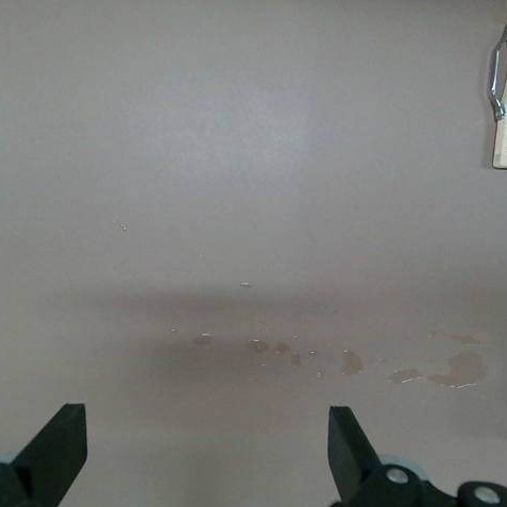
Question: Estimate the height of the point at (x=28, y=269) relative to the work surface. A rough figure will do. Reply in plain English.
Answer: It's 0 centimeters up.

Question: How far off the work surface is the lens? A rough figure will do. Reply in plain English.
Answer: It's 55 centimeters up.

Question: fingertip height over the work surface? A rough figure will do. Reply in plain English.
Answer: The drop is 39 centimeters.

